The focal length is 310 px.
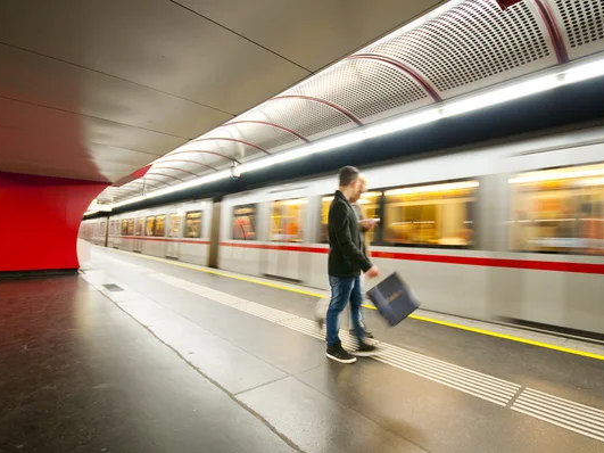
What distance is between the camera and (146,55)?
7.96 ft

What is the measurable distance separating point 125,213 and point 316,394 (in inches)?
775

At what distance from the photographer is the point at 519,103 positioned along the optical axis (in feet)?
14.5

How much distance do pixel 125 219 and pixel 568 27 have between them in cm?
2028

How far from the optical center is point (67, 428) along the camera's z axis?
190 centimetres

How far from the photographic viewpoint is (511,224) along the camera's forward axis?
403cm

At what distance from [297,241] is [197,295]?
241 centimetres

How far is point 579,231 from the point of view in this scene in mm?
3507

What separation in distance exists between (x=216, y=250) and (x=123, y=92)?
7547 millimetres

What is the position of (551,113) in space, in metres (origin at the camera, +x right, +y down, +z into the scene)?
(3.60, -1.64, 4.34)

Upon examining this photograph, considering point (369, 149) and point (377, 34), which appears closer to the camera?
point (377, 34)

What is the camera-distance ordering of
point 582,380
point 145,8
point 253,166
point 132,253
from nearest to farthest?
point 145,8, point 582,380, point 253,166, point 132,253

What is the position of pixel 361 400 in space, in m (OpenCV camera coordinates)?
(0.44, 1.28, 2.28)

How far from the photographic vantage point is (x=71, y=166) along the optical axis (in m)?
6.61

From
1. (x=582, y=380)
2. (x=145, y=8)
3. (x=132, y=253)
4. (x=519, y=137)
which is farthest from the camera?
(x=132, y=253)

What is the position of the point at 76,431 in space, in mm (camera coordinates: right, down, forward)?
(-1304, 1192, 1867)

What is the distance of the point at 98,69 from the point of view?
104 inches

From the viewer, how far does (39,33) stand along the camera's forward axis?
2175mm

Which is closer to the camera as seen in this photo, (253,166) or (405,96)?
(405,96)

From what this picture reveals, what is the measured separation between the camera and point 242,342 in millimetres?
3481

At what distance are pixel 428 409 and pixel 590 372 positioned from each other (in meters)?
1.80

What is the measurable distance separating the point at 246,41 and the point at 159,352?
2.88 metres

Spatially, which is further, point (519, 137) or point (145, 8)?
point (519, 137)
